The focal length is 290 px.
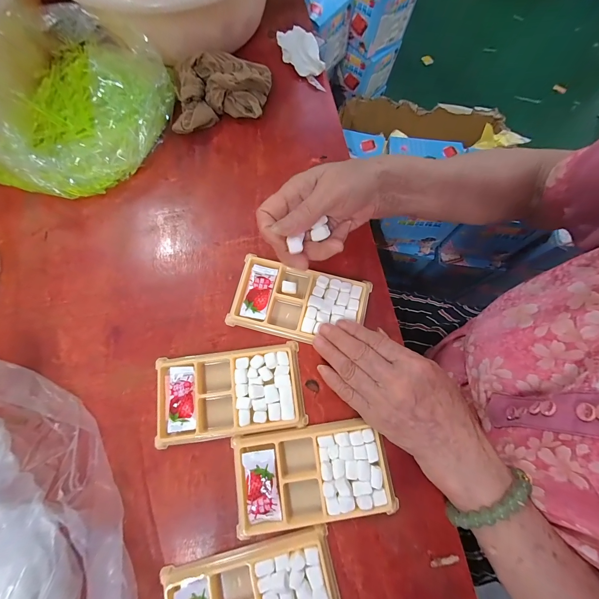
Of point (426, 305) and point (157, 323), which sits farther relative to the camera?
point (426, 305)

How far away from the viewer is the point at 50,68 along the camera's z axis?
0.350 metres

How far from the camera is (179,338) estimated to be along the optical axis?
29.4 centimetres

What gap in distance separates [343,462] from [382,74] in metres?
1.034

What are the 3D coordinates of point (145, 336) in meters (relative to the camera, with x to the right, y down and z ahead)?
(-0.157, 0.038, 0.297)

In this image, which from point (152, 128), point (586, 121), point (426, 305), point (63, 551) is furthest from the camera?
point (586, 121)

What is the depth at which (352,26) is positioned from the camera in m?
0.741

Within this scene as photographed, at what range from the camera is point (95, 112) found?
1.106 ft

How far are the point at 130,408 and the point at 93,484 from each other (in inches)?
2.47

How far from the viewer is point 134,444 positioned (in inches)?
10.38

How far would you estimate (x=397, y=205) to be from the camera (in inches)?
11.28

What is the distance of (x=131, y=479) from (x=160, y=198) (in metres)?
0.289

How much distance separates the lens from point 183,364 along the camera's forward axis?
0.916 ft

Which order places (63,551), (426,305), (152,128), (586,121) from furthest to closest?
(586,121)
(426,305)
(152,128)
(63,551)

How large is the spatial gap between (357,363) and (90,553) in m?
0.257

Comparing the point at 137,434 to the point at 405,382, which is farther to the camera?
the point at 137,434

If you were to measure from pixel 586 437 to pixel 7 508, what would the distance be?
1.439 ft

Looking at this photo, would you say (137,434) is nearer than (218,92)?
Yes

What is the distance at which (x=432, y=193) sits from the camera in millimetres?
287

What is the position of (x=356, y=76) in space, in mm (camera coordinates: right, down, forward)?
(166, -648, 844)

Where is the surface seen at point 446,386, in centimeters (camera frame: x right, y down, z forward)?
(11.9, 7.1, 23.5)

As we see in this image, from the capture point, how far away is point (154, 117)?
13.47 inches

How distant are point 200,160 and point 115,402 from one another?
0.943 ft
